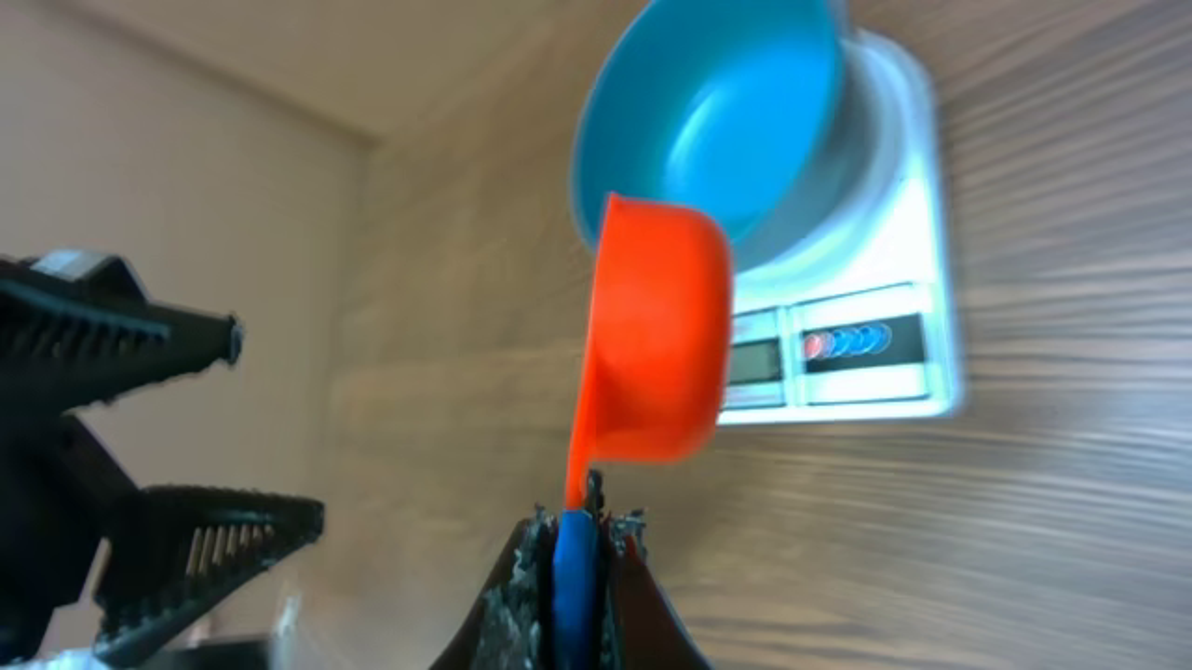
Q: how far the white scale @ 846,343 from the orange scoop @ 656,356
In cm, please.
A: 23.2 centimeters
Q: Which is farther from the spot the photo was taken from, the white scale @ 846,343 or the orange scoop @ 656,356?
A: the white scale
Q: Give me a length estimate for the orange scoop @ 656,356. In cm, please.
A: 5.0 centimeters
